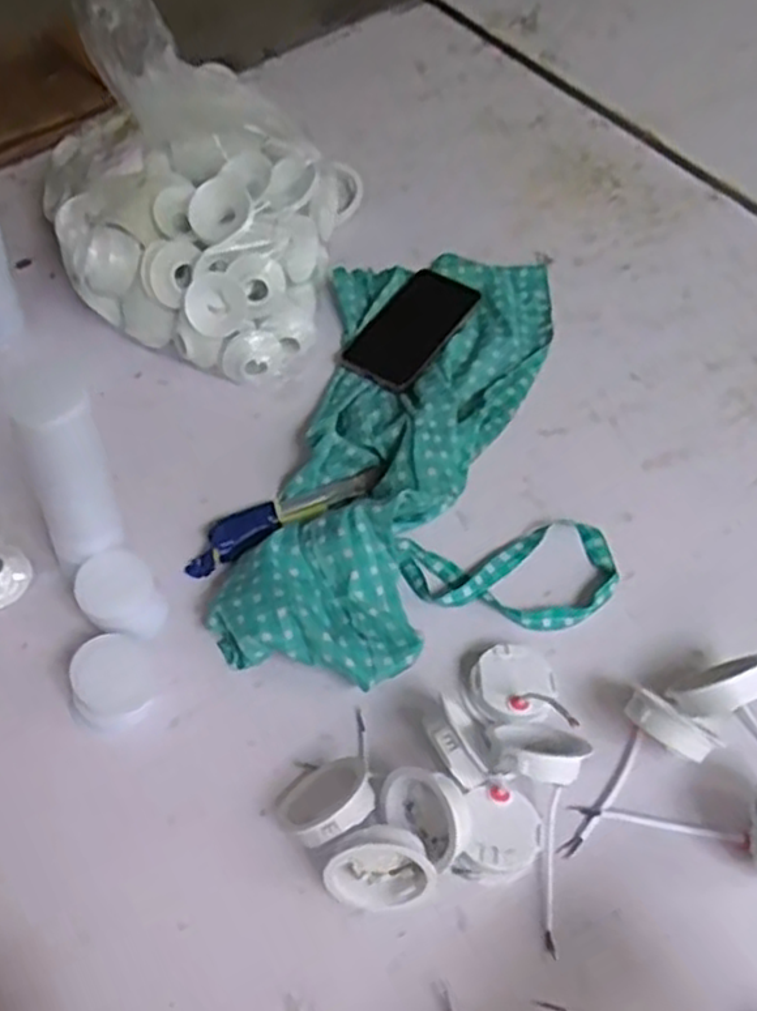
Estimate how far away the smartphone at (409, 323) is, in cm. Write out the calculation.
Edges: (451, 278), (365, 379)
True size parallel to the image plane ≈ 13.2 cm
Apparent size = √((451 − 365)² + (379 − 278)²) = 133 px
Focal length ≈ 890 px
Depth = focal length × true size ÷ apparent size = 890 × 13.2 ÷ 133 = 88.3 cm
